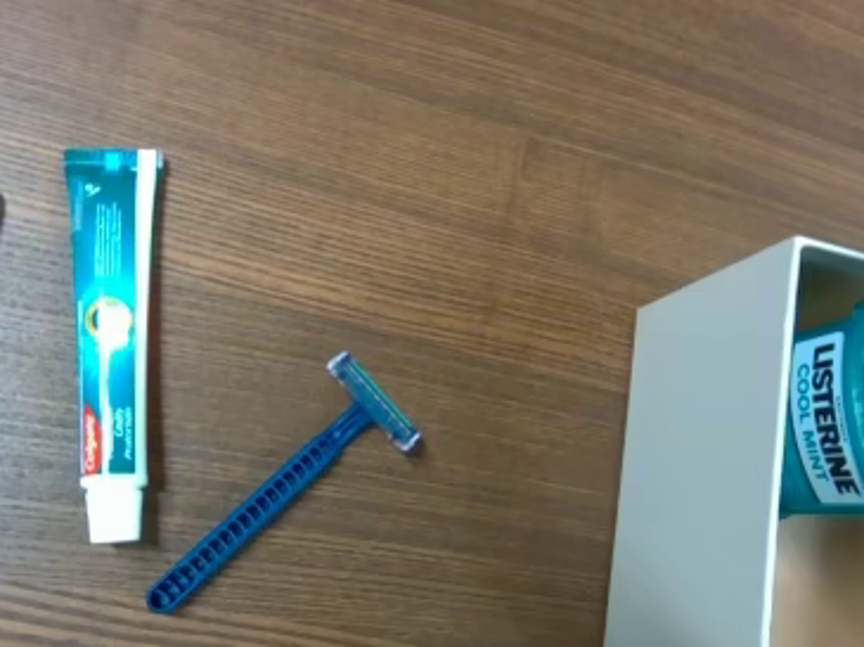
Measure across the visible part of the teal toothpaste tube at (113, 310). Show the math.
Actual size: about 14.1 cm
Edges: (113, 150), (113, 541)
Apparent size = 541 - 150 = 391 px
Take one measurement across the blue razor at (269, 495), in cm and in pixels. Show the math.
Actual size: about 11.1 cm
Edges: (149, 603), (384, 393)
Apparent size = sqrt((384 - 149)^2 + (603 - 393)^2) = 315 px
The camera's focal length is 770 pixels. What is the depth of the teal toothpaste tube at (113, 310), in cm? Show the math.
Distance = focal length * actual size / apparent size = 770 * 14.1 / 391 = 27.8 cm
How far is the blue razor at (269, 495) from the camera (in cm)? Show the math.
Distance = focal length * actual size / apparent size = 770 * 11.1 / 315 = 27.1 cm
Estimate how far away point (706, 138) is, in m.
0.364
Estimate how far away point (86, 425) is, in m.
0.256
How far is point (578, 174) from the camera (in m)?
0.342
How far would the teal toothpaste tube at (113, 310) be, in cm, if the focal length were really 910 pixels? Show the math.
Distance = focal length * actual size / apparent size = 910 * 14.1 / 391 = 32.8 cm
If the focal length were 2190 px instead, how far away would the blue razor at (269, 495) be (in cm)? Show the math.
Distance = focal length * actual size / apparent size = 2190 * 11.1 / 315 = 77.2 cm
